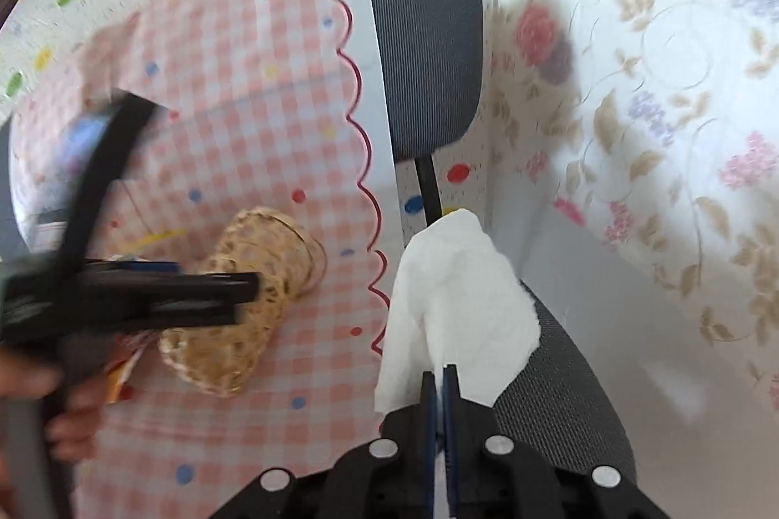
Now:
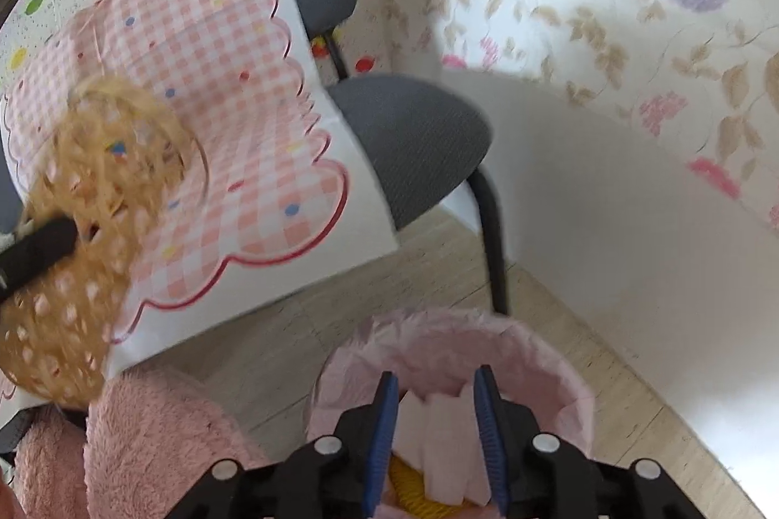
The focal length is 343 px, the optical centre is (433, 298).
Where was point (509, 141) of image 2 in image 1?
[608, 332]
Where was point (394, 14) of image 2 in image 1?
[502, 115]
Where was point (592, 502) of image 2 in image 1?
on the gripper
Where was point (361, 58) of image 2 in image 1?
[455, 165]
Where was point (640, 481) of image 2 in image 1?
on the gripper
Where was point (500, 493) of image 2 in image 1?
on the gripper
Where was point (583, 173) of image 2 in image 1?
[681, 406]
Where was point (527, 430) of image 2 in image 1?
on the gripper
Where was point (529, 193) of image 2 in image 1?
[612, 392]
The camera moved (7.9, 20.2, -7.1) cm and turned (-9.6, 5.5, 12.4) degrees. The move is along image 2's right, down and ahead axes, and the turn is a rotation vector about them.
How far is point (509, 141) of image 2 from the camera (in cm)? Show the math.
In image 1: (608, 332)
Lens distortion: too large to triangulate
Depth by eye ≈ 55.8 cm
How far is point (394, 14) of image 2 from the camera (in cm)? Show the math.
In image 1: (502, 115)
Lens distortion: too large to triangulate
Depth by eye ≈ 56.7 cm
